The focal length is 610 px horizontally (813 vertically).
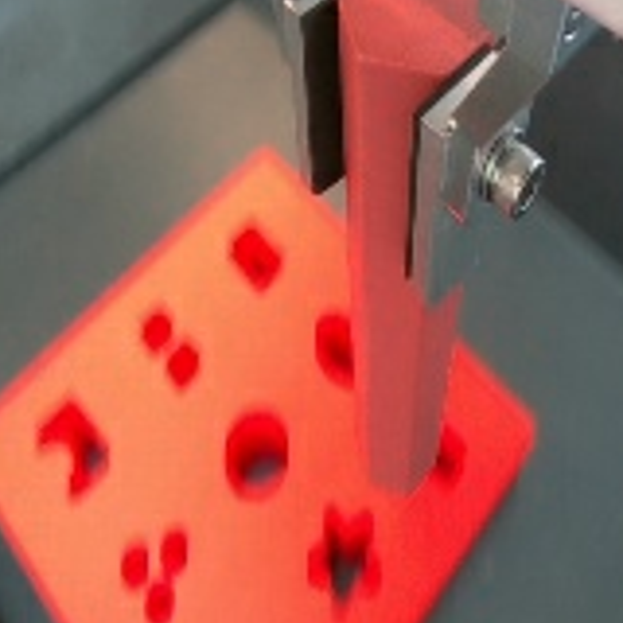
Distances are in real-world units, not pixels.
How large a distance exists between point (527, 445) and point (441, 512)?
0.059 meters

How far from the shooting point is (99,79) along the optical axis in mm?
526

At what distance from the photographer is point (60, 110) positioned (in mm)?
512

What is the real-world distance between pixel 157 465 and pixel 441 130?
10.61 inches

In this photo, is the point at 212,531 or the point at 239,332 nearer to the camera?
the point at 212,531

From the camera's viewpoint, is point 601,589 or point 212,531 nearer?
point 212,531

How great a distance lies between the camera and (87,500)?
33.2 cm

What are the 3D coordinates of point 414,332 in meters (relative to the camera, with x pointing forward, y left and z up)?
(0.171, -0.029, -0.005)

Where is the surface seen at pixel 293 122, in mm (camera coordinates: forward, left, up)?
(511, 14, 118)

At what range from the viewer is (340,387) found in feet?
1.157

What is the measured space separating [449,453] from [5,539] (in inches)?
10.60

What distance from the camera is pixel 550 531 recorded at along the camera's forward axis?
0.361m

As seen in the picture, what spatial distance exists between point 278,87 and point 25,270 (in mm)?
228

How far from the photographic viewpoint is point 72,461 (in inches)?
13.45

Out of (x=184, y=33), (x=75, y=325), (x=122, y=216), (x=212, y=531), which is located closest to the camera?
(x=212, y=531)

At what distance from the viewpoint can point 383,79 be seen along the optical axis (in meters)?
0.119

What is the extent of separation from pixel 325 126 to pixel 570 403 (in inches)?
12.25

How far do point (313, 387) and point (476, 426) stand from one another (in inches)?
3.75

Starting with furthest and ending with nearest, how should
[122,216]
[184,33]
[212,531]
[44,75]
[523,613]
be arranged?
[184,33]
[44,75]
[122,216]
[523,613]
[212,531]

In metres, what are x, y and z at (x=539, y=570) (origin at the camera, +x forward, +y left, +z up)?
(0.352, -0.137, -0.117)

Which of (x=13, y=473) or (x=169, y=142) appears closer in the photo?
(x=13, y=473)

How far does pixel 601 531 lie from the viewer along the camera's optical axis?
1.180 ft

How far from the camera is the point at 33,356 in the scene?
42.8cm
